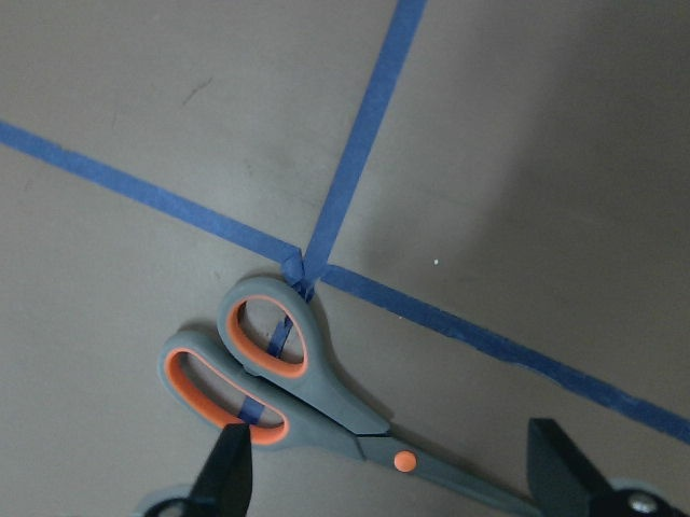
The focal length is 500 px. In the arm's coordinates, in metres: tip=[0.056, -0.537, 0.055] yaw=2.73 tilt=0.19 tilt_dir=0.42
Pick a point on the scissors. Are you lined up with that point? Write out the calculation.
Scissors: pixel (319, 411)
Spot straight below the gripper: (394, 355)
Offset right in the picture ~ -0.034 m
Offset up in the picture ~ -0.030 m
Picture right, in the arm's axes = (cos(yaw), sin(yaw)) = (cos(2.73), sin(2.73)) = (-0.916, 0.400)
Picture up, in the arm's axes = (-sin(yaw), cos(yaw)) = (-0.400, -0.916)
Move = offset right * picture right + offset up * picture up = -0.034 * (-0.916, 0.400) + (-0.030) * (-0.400, -0.916) = (0.043, 0.014) m
New position = tip + move = (0.056, -0.537) + (0.043, 0.014) = (0.099, -0.523) m
Length of the move = sqrt(0.043**2 + 0.014**2) = 0.045 m
Lined up (within 0.02 m)? 0.045 >= 0.02, so no
